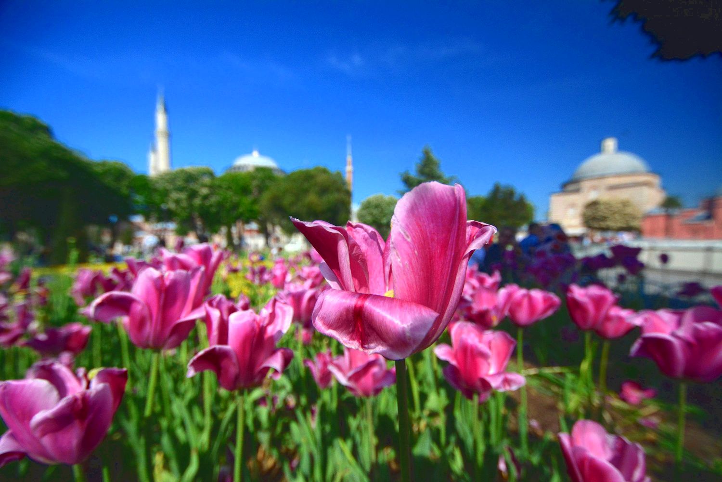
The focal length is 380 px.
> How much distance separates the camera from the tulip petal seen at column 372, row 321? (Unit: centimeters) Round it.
16
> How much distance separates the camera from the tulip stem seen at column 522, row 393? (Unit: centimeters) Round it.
41
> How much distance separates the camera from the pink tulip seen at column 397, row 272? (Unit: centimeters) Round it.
17
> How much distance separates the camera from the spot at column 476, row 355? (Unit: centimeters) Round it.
28
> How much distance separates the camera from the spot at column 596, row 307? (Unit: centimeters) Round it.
42
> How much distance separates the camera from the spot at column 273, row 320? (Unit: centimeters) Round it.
26
